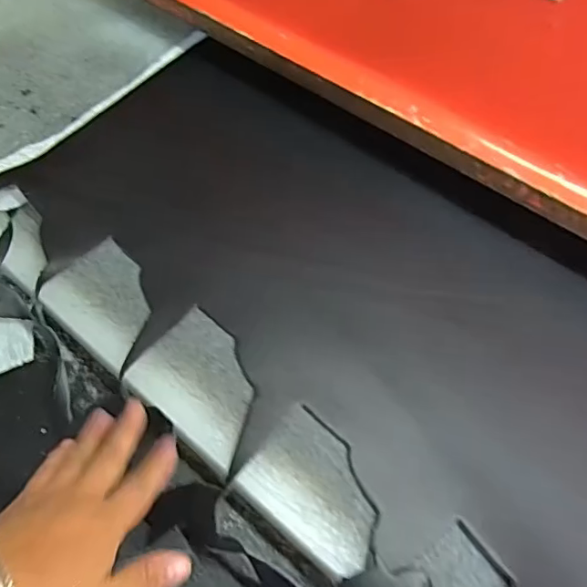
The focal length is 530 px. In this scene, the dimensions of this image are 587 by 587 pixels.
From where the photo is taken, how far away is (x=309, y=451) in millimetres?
408

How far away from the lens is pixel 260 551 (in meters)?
0.399

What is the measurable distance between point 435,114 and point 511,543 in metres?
0.334

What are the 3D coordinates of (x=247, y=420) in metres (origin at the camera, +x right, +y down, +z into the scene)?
(-0.039, 0.094, 0.408)

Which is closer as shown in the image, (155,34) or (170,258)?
(170,258)

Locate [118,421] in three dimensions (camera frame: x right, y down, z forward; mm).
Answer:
(-135, 96, 392)

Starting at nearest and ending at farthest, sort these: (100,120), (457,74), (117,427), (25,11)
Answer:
(117,427), (457,74), (100,120), (25,11)

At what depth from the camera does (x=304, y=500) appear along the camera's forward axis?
0.391 meters

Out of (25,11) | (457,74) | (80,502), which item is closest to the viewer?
(80,502)

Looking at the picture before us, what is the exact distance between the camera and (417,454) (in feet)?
1.386

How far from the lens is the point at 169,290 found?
17.65 inches

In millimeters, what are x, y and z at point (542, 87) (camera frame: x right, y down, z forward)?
(182, -159, 436)

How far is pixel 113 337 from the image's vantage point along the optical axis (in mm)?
418

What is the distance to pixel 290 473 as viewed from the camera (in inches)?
15.65

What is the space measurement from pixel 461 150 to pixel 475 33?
9.7 cm

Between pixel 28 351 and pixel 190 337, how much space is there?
144 millimetres

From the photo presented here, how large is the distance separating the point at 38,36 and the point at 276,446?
1.745 ft

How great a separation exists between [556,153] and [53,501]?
461 millimetres

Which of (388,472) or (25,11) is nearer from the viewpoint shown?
(388,472)

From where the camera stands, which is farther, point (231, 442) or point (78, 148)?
point (78, 148)

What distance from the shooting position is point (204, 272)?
0.467 m

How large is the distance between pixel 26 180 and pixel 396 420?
37.9 centimetres

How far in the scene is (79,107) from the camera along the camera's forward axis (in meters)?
0.523
